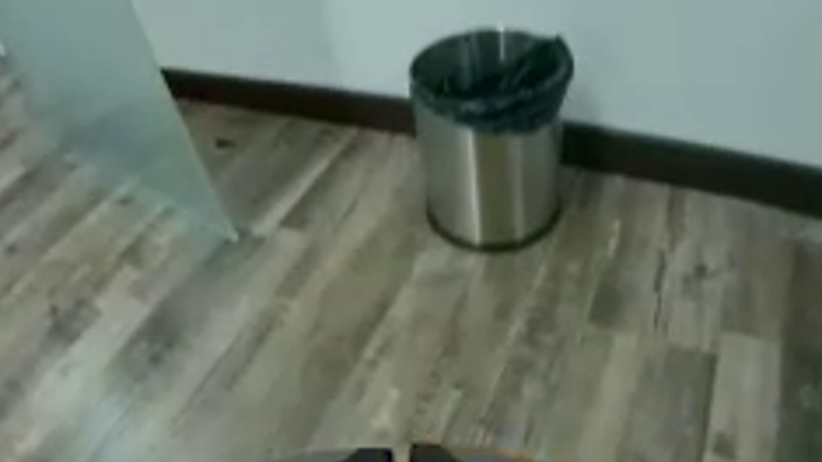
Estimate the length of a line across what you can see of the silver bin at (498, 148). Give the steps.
Physical size ≈ 37.3 cm
Edges: (491, 29), (491, 250)
Size in pixels = 250 - 29 = 221 px
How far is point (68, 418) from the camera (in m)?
0.74
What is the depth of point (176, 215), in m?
1.08
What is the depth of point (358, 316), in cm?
83.4
